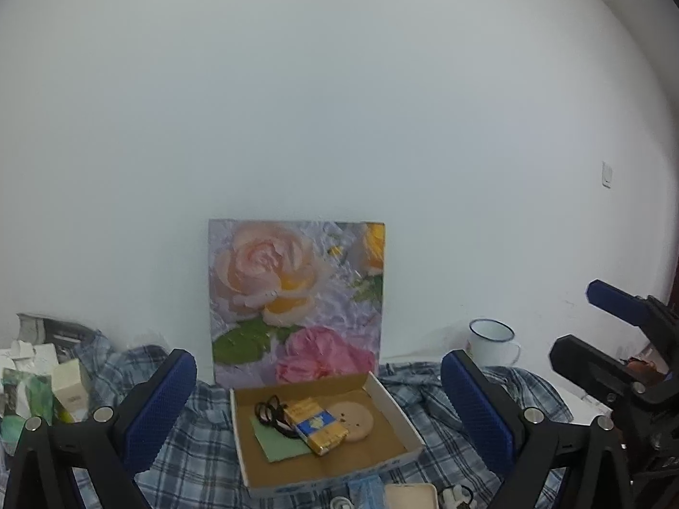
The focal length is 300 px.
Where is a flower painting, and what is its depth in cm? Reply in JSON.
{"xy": [296, 291], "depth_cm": 49.2}
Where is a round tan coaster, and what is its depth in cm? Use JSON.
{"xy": [355, 417], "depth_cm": 41.2}
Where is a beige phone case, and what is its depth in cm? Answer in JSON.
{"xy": [413, 504], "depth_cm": 25.9}
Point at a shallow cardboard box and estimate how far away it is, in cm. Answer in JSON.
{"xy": [395, 443], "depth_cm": 37.5}
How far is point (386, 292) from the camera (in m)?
0.571
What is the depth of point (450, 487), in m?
0.281
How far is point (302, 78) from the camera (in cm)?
43.9
